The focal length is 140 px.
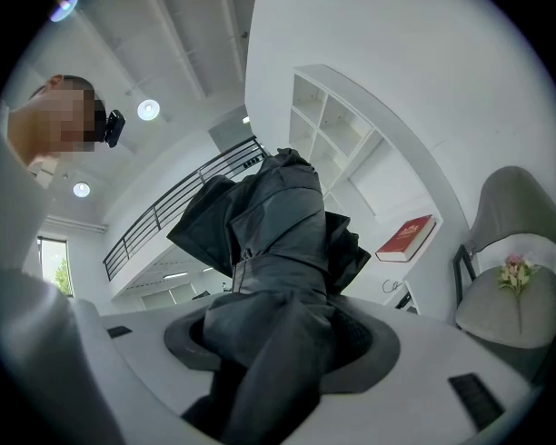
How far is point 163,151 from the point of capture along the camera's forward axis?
10.070 feet

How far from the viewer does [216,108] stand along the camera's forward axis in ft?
10.684

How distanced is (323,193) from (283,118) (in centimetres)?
114.5

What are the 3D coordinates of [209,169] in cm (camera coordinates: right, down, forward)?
(-165.8, -129.4, 301.0)

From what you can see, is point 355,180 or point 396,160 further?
point 355,180

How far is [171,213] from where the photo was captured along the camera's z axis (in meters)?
2.790

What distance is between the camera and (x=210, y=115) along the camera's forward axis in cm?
322.4

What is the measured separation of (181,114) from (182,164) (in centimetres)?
180.6

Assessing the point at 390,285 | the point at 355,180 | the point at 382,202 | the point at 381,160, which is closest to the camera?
the point at 390,285

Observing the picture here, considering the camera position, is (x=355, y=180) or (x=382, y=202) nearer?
(x=382, y=202)

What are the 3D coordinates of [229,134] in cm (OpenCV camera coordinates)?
(-159.3, -289.0, 394.5)

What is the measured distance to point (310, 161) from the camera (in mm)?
1186

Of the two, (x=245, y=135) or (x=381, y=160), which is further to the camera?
(x=245, y=135)

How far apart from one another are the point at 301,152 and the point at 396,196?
3.028ft

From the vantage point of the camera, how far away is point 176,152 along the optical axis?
314.6cm

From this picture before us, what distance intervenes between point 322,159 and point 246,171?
1894mm

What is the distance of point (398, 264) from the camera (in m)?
0.438

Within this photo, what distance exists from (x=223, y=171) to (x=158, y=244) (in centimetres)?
225.5

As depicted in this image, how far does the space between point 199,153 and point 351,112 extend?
150.34 inches

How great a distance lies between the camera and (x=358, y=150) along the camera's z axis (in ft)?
2.121

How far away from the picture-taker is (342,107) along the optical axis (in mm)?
707

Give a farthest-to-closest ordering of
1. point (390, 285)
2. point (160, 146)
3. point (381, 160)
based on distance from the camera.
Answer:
point (160, 146)
point (381, 160)
point (390, 285)

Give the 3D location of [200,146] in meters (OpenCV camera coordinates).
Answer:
(-2.159, -2.125, 3.257)
